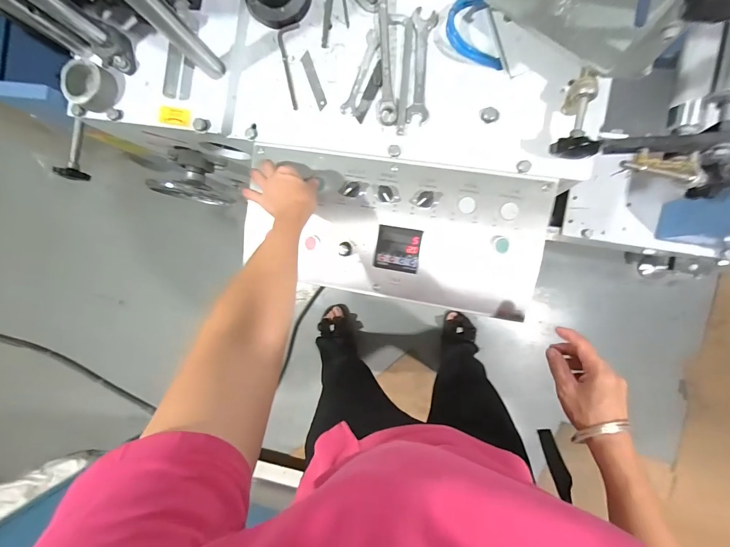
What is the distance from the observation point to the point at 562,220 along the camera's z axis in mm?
917

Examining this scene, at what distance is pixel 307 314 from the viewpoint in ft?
4.303

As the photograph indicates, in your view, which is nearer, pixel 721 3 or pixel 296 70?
pixel 721 3

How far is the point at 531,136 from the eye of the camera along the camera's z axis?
0.525 metres

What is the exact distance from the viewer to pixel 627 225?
0.877 m

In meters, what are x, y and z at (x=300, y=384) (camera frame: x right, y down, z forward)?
(-0.238, 0.412, 1.281)

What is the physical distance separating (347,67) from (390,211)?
24.2cm

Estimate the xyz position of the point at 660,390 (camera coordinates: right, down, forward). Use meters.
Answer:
(0.987, 0.391, 1.154)

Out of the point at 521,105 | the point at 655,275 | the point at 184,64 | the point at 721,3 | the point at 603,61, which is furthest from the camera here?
the point at 655,275

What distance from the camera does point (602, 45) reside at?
420mm

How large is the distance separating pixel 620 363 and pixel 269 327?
1.351 m

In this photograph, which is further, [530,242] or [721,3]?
[530,242]

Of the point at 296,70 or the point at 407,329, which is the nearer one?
the point at 296,70

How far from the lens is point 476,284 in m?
0.574

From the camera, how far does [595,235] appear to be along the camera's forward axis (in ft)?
2.905

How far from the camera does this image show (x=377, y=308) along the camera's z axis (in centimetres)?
127.7

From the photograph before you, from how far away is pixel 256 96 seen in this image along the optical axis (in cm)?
58.6

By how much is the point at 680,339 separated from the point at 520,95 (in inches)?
42.66

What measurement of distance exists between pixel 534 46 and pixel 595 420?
52.2cm

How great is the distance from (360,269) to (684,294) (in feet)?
3.669

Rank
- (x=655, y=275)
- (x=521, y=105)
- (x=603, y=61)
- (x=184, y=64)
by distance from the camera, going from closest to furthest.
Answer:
(x=603, y=61)
(x=521, y=105)
(x=184, y=64)
(x=655, y=275)

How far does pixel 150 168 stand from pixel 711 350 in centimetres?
210.1

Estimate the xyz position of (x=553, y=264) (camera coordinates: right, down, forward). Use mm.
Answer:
(677, -31, 1237)
